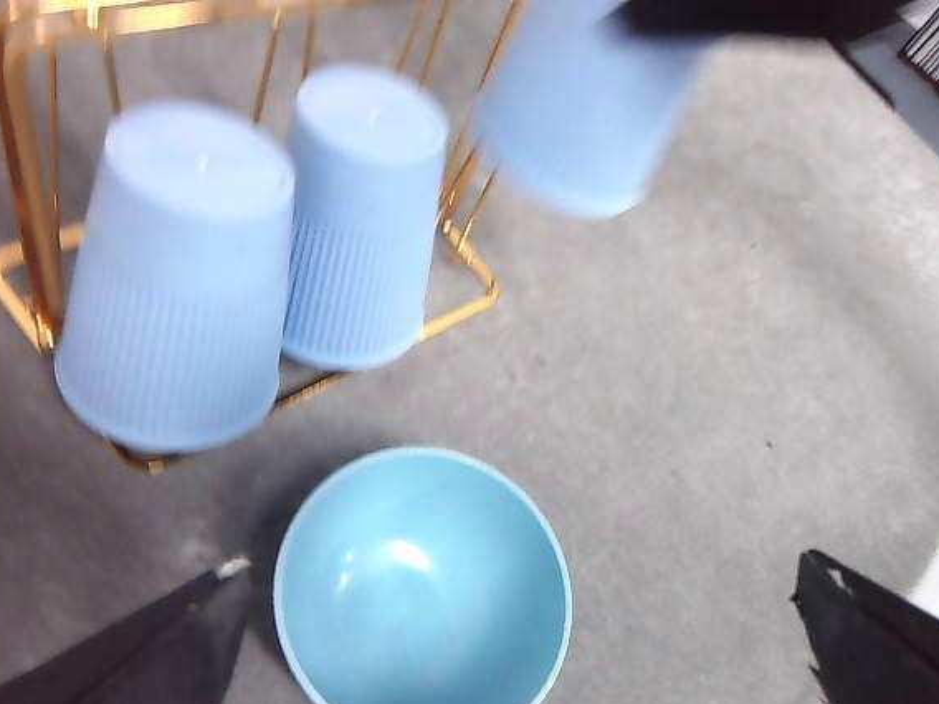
Pointing the TCP at the bowl at x=422, y=587 means moving it in the image down.
The fingertips would come level with the bowl at x=422, y=587 after a forward move of 7 inches.
For the fingers to line up with the cup at x=169, y=351, the hand should shift 5 inches to the left.
The TCP must translate sideways to align with the bowl at x=422, y=587, by 2 inches to the left.
Moving straight along its axis, the tool tip reaches the level of the cup at x=169, y=351 after 6 inches.
